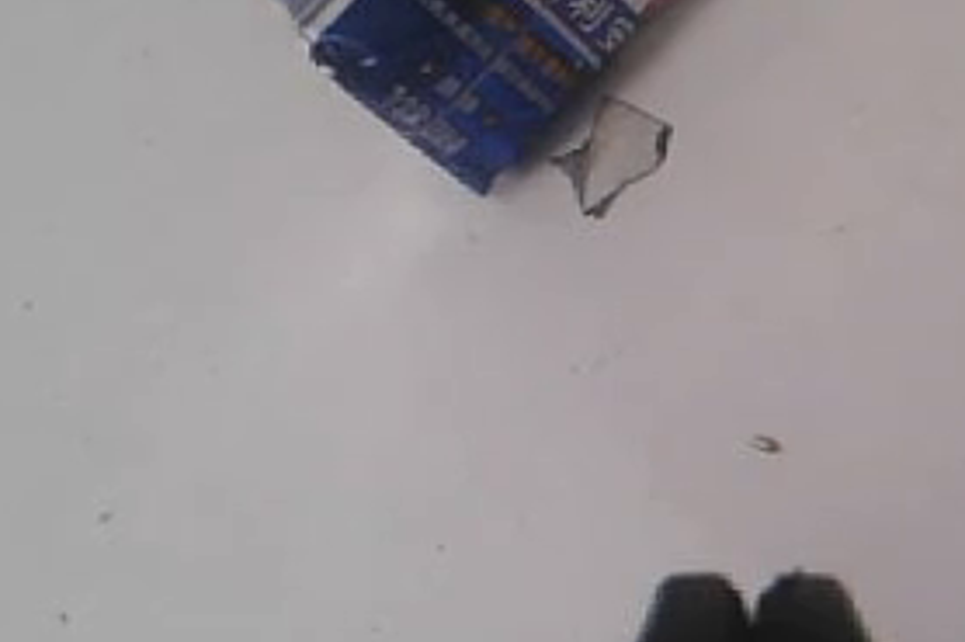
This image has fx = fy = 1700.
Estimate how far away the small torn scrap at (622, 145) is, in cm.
28.3
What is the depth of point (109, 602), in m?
0.299
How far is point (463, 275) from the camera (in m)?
0.293
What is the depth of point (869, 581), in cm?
22.2
